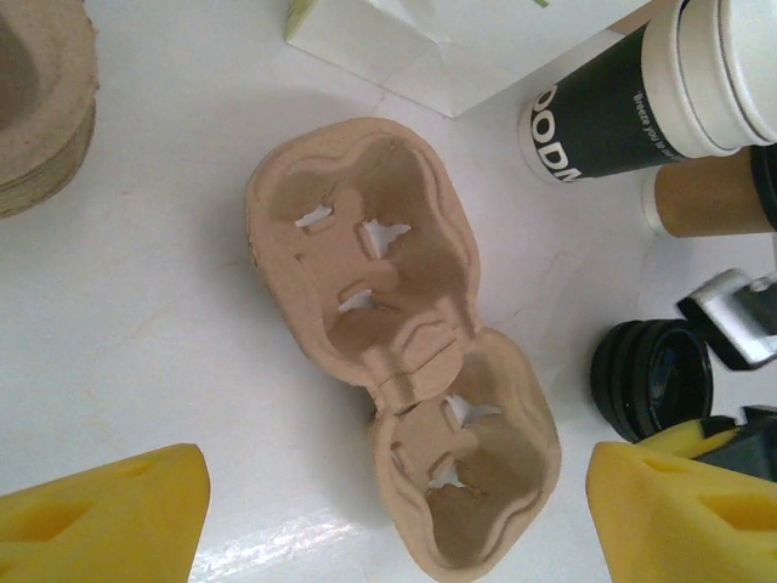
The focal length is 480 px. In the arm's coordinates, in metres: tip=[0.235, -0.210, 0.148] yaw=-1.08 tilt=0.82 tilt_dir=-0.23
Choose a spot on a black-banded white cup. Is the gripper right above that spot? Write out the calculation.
Black-banded white cup: at (631, 103)
Spot straight below the gripper: (215, 409)
Offset right in the picture ≈ 0.186 m
Offset up in the picture ≈ 0.152 m
Picture right, in the arm's axes = (cos(yaw), sin(yaw)) = (cos(-1.08), sin(-1.08)) = (0.471, -0.882)
Picture up, in the arm's axes = (-sin(yaw), cos(yaw)) = (0.882, 0.471)
Move = offset right × picture right + offset up × picture up = 0.186 × (0.471, -0.882) + 0.152 × (0.882, 0.471) = (0.222, -0.092) m
Goal = tip + move = (0.235, -0.210) + (0.222, -0.092) = (0.457, -0.302) m
Length of the move = √(0.222² + (-0.092)²) = 0.240 m
Lined up (within 0.02 m)? 0.240 ≥ 0.02, so no
